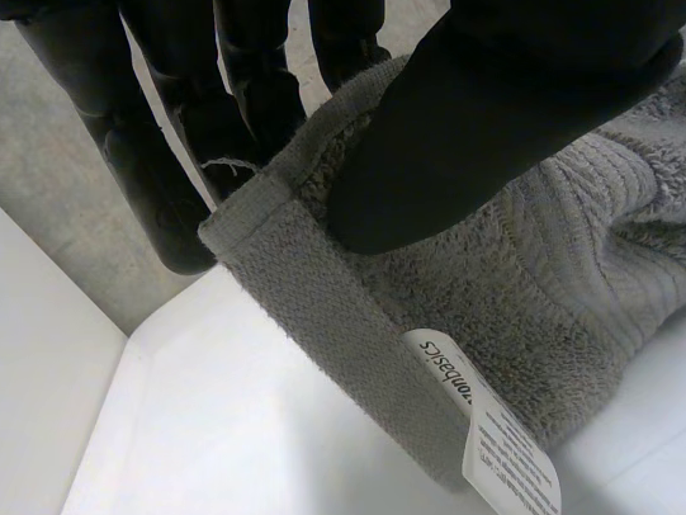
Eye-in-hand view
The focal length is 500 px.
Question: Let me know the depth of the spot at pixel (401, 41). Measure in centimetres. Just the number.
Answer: 63.3

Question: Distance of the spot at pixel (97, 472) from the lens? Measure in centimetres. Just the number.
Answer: 38.1

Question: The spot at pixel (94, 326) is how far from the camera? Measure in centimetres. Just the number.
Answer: 58.8

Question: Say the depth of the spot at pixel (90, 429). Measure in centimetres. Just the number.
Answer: 45.9

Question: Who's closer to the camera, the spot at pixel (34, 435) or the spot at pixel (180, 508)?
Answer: spot at pixel (180, 508)

